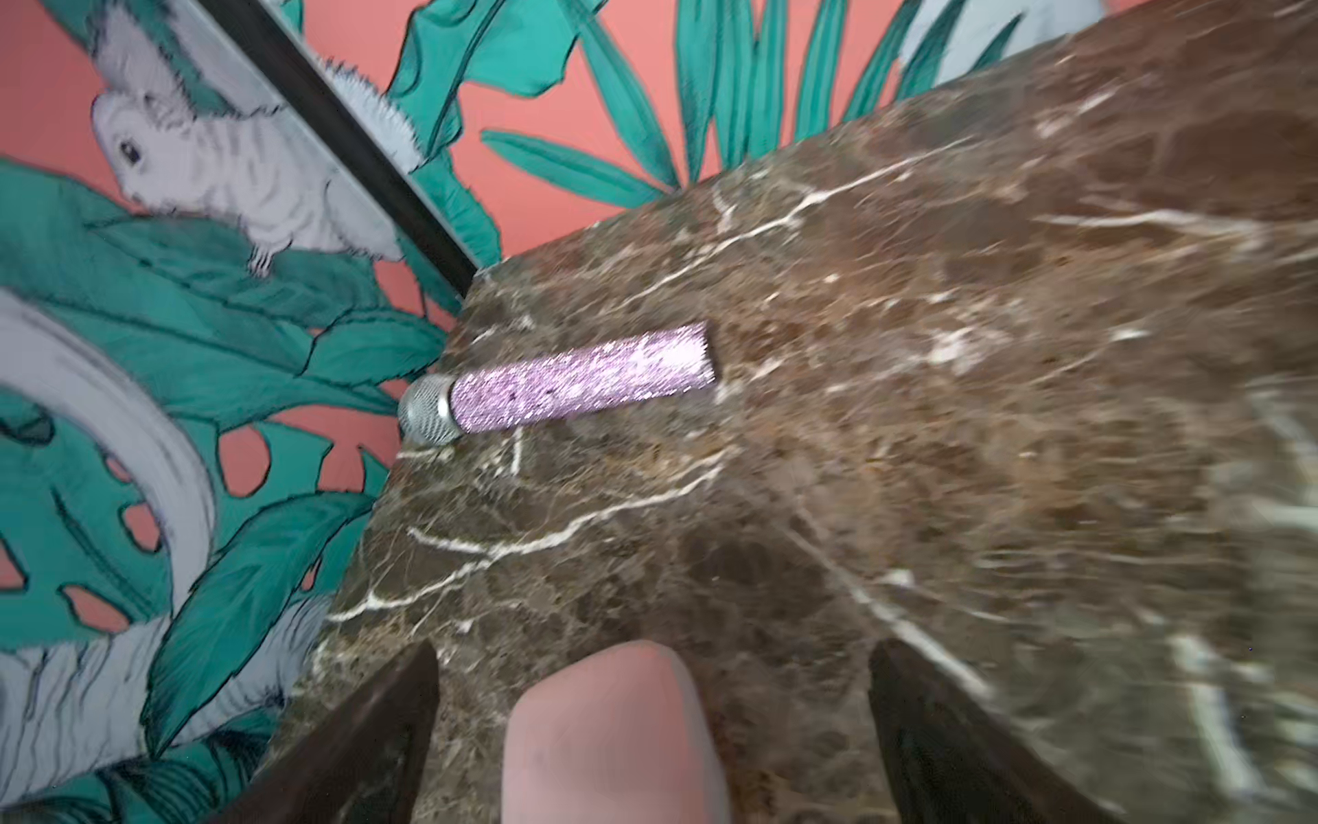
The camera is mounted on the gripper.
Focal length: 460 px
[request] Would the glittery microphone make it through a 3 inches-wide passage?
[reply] yes
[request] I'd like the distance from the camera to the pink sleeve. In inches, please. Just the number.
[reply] 6
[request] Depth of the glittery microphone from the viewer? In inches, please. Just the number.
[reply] 11
